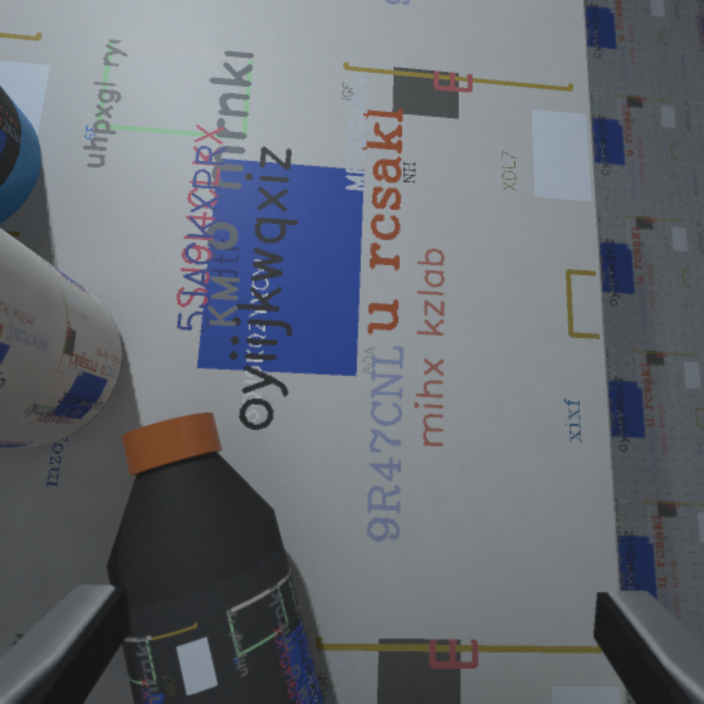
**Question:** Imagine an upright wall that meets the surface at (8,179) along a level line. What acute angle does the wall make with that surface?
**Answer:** approximately 1 degree

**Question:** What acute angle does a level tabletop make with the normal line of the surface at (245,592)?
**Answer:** approximately 55 degrees

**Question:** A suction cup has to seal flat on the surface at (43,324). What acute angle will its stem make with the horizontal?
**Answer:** approximately 0 degrees

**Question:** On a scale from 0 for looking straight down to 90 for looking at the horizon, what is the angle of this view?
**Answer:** approximately 12 degrees

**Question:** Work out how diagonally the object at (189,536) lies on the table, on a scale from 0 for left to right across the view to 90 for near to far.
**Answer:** approximately 73 degrees

